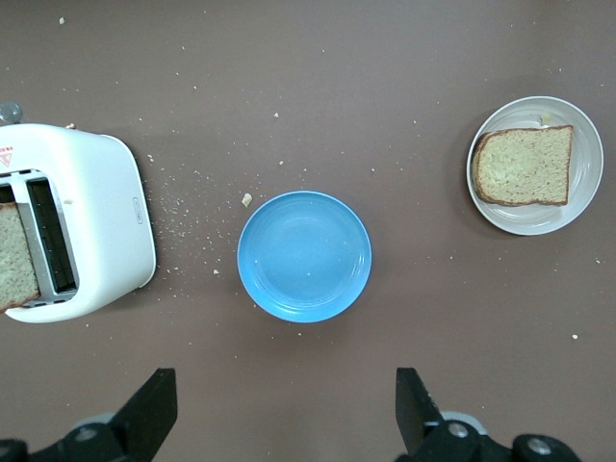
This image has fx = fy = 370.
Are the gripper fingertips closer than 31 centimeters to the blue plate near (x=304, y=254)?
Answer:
no
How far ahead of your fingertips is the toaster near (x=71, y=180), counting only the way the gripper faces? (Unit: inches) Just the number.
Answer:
9.6
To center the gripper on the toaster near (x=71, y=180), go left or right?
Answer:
left
